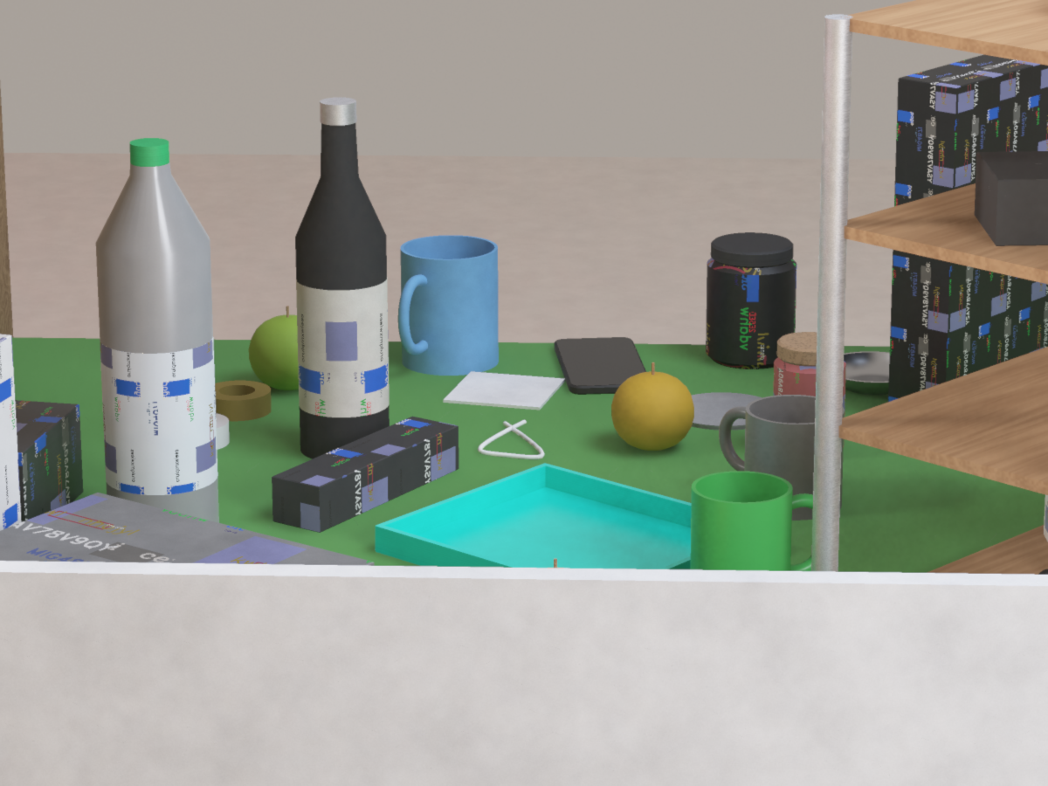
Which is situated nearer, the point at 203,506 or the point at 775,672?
the point at 775,672

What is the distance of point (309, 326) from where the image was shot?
2.755 meters

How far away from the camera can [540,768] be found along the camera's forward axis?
2073 mm

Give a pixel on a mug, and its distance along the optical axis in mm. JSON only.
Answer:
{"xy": [449, 305], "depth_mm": 2998}

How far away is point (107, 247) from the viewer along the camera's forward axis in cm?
253.7

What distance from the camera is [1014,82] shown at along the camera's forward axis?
2.819 metres

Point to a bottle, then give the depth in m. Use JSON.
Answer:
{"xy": [157, 343], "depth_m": 2.544}

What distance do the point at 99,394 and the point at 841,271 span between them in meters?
0.881

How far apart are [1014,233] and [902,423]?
18.0 centimetres

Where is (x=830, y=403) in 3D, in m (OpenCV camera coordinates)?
(0.218, 0.008, 2.358)

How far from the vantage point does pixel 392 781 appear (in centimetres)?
208.0

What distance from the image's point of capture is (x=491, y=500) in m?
2.660

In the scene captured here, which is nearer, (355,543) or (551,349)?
(355,543)

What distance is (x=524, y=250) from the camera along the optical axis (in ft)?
20.896

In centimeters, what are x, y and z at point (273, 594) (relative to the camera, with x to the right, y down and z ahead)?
(-15.4, 12.4, 204.6)

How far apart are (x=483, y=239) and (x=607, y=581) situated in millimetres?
1056

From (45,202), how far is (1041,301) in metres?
4.092

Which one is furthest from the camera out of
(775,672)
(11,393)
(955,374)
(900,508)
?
(955,374)

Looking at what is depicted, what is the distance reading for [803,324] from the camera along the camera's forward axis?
587.4 centimetres
